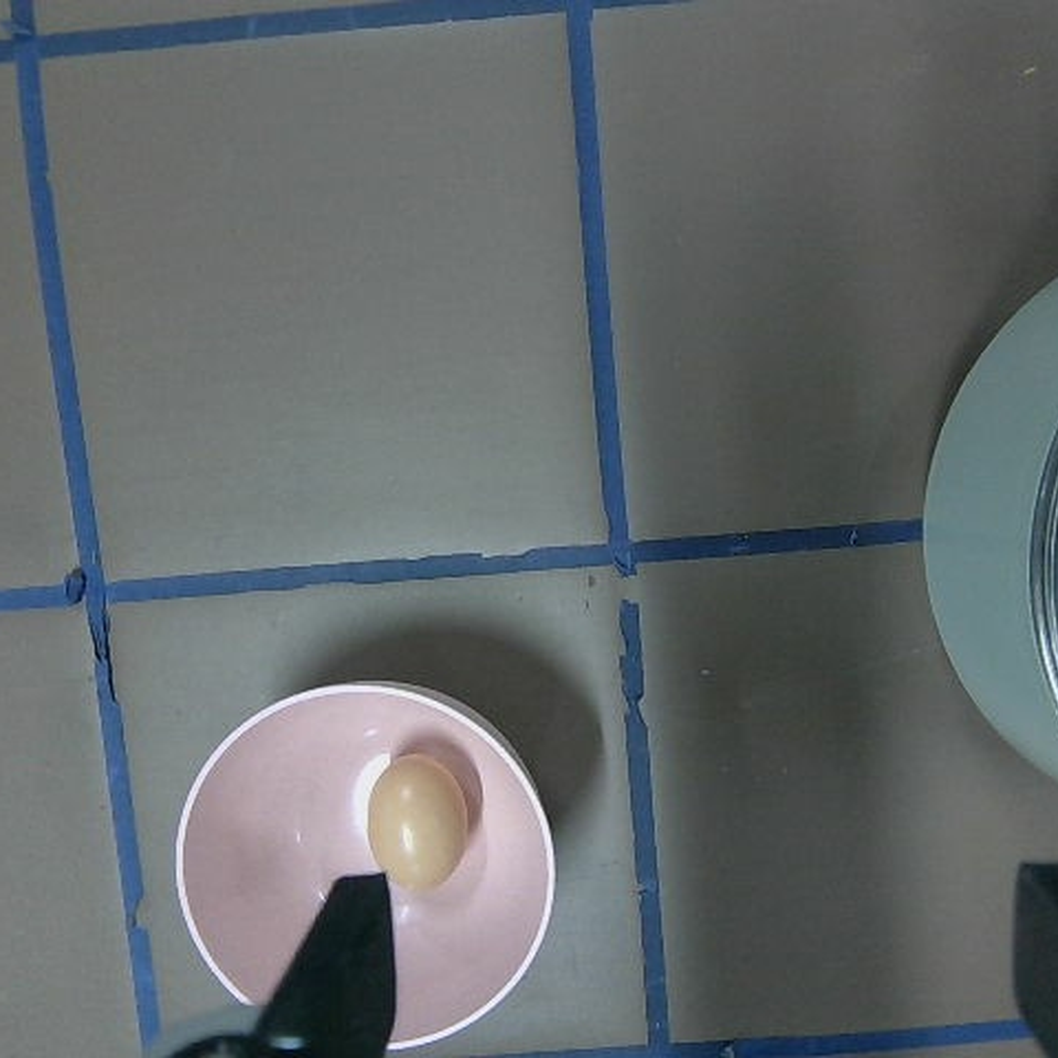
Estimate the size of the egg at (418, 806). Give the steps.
Physical span: about 5.8 cm
Edges: (418, 752), (418, 891)
Span in the image = 891 - 752 = 139 px
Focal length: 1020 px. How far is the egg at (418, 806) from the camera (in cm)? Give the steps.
Distance = focal length * physical span / span in the image = 1020 * 5.8 / 139 = 42.6 cm
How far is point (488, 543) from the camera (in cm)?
45.7
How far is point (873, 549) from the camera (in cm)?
45.4
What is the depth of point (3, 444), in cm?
45.5
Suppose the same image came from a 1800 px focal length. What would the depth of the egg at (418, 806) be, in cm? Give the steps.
Distance = focal length * physical span / span in the image = 1800 * 5.8 / 139 = 75.1 cm
